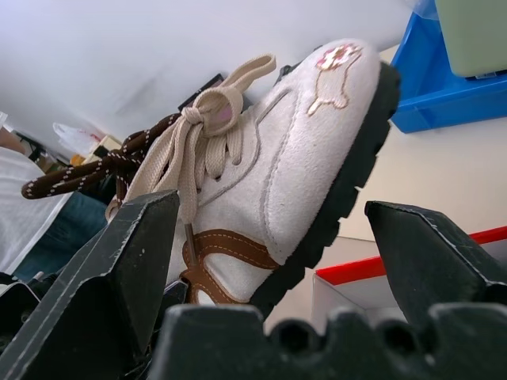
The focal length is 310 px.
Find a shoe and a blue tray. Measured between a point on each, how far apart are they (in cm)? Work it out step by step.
Shoe: pixel (266, 177), depth ≈ 11.2 cm
Blue tray: pixel (437, 99), depth ≈ 33.3 cm
Offset across the image ≈ 21.6 cm
Depth offset = 33.3 - 11.2 = 22.1 cm
Total distance = √(offset across the image² + depth offset²) = √(21.6² + 22.1²) = 30.9 cm
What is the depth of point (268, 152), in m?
0.115
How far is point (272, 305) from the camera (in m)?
0.125
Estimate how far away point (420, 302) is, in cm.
7.6
